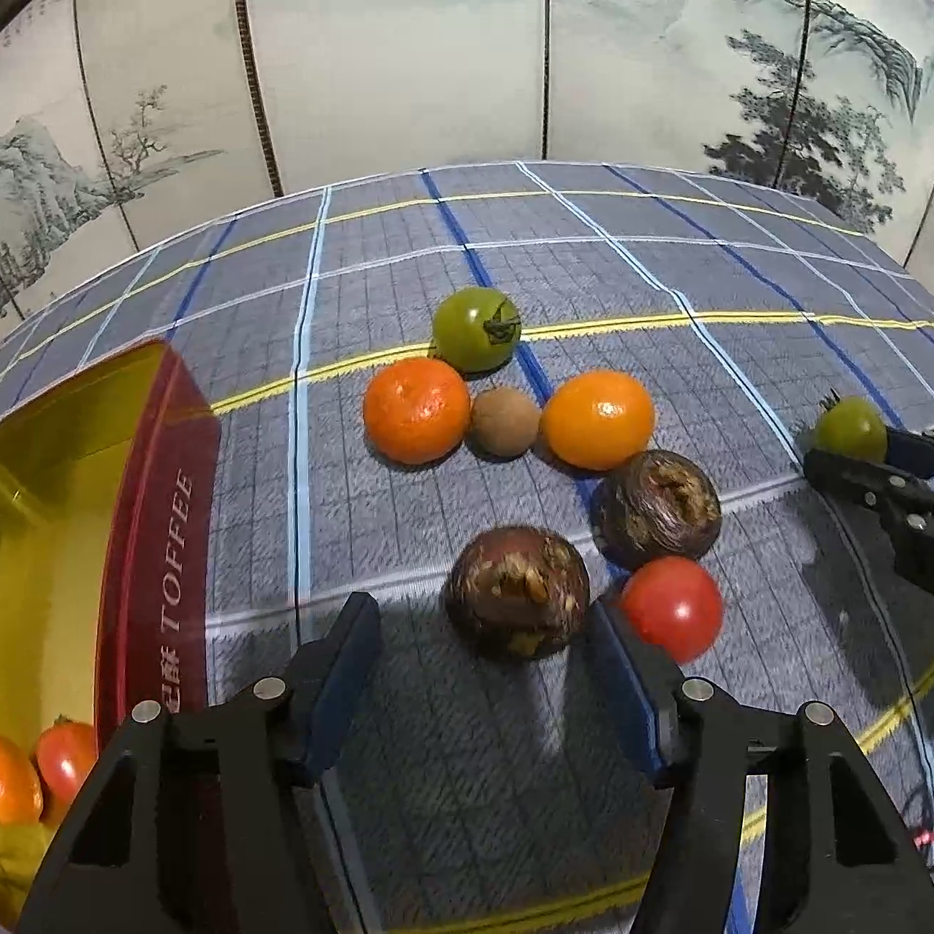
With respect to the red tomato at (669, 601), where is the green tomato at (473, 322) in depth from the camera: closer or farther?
farther
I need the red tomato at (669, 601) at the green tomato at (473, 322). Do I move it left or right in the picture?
left
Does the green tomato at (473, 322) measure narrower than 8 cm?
yep
